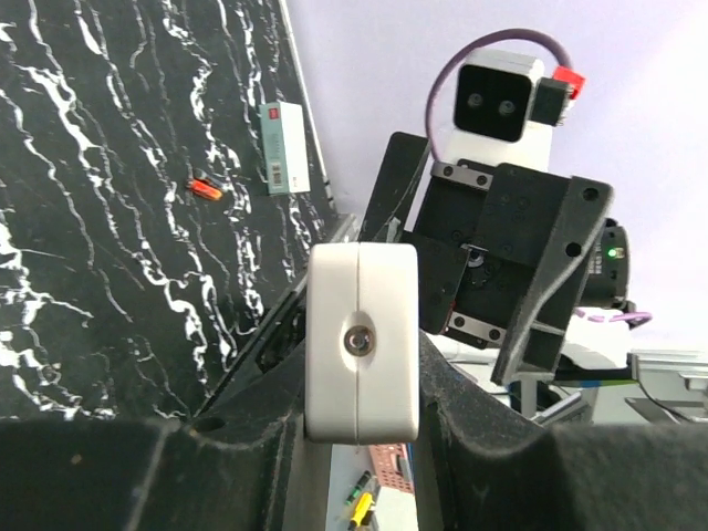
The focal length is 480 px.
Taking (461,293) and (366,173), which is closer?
(461,293)

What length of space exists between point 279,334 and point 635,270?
1.959 feet

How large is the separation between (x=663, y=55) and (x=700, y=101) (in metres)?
0.082

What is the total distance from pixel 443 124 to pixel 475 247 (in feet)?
1.722

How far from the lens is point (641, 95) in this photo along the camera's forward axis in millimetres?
634

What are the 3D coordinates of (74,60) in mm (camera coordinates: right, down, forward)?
(-208, -153, 366)

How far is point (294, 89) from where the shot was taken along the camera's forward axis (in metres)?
0.692

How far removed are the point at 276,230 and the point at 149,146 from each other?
228 millimetres

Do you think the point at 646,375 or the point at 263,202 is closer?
the point at 263,202

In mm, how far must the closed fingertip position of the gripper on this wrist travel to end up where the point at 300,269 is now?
560

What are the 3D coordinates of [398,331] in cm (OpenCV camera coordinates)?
(0.8, 1.2, 8.9)

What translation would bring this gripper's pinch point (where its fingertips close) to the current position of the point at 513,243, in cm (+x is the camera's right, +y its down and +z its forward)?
(7.9, -3.1, 10.0)

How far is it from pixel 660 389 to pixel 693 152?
451 mm

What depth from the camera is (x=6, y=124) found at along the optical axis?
0.320 m

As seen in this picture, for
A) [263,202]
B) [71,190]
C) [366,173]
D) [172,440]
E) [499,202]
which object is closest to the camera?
[172,440]

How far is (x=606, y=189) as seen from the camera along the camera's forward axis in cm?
22.6

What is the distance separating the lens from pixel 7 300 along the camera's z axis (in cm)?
31.7

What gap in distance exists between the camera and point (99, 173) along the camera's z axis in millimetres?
385

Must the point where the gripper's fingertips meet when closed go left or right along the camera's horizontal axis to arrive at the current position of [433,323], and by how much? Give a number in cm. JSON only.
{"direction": "right", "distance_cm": 3.8}

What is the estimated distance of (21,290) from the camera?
0.326 metres

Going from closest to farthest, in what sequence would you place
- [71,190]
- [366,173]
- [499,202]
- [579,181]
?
[579,181] → [499,202] → [71,190] → [366,173]

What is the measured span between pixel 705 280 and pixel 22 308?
0.902 m

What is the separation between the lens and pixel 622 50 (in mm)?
614

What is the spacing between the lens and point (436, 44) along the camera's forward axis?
0.686 metres

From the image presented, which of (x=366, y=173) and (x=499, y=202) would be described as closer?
(x=499, y=202)

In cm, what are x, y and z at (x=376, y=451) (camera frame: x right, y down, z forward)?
(4.7, 37.4, 95.3)

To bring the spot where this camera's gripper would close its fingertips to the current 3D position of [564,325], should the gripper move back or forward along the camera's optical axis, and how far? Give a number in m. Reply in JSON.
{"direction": "forward", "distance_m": 0.082}
